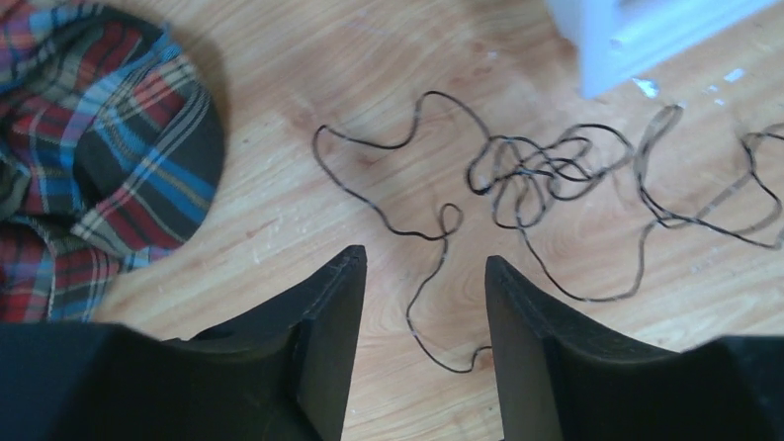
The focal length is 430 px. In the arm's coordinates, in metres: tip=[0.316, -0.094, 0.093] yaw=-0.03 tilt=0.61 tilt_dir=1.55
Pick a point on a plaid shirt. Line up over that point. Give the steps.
Plaid shirt: pixel (112, 138)
Going straight down, the gripper lands at: (428, 203)
Offset right in the picture ≈ -0.143 m
Offset up in the picture ≈ 0.035 m
Picture right, in the arm's axes = (cos(yaw), sin(yaw)) = (cos(-0.03), sin(-0.03)) = (1.000, -0.030)
Picture up, in the arm's axes = (-sin(yaw), cos(yaw)) = (0.030, 1.000)
Move = offset right × picture right + offset up × picture up = -0.143 × (1.000, -0.030) + 0.035 × (0.030, 1.000) = (-0.142, 0.039) m
New position = tip + move = (0.316, -0.094) + (-0.142, 0.039) = (0.174, -0.055) m
Distance to move = √((-0.142)² + 0.039²) = 0.147 m
Lined up before moving (within 0.02 m)? 0.147 ≥ 0.02, so no
